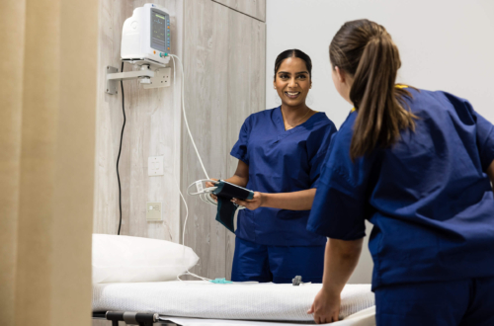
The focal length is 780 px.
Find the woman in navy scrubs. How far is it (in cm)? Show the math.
Pixel: (282, 182)
Endpoints: (272, 281), (293, 49)
Apparent size = √((293 − 272)² + (281 − 49)²) = 233 px
Real size ≈ 108.9 cm
Depth = focal length × real size / apparent size = 780 × 108.9 / 233 = 364.6 cm
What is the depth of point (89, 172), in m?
2.170
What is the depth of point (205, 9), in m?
4.370
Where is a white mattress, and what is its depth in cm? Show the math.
Pixel: (223, 298)
Endpoints: (93, 298), (373, 302)
Apparent size = √((373 − 93)² + (302 − 298)²) = 280 px
Real size ≈ 104.1 cm
Depth = focal length × real size / apparent size = 780 × 104.1 / 280 = 290.0 cm
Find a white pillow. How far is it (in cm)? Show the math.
Pixel: (138, 259)
Endpoints: (93, 258), (198, 260)
Apparent size = √((198 − 93)² + (260 − 258)²) = 105 px
Real size ≈ 44.8 cm
Depth = focal length × real size / apparent size = 780 × 44.8 / 105 = 332.8 cm
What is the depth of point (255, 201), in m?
3.375
